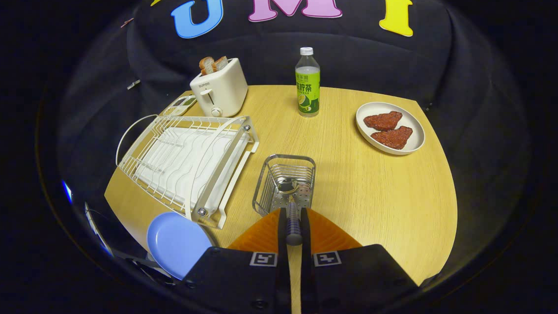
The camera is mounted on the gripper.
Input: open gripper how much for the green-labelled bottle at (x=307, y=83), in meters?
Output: about 0.058m
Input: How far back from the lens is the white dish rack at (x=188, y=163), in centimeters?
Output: about 33.4cm
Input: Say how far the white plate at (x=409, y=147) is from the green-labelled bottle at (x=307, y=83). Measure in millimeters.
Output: about 306mm
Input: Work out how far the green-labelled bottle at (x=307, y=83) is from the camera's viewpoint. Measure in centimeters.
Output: about 35.0cm
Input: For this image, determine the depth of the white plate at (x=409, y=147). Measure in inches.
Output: about 12.8in
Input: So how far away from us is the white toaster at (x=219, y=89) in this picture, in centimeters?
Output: about 37.7cm
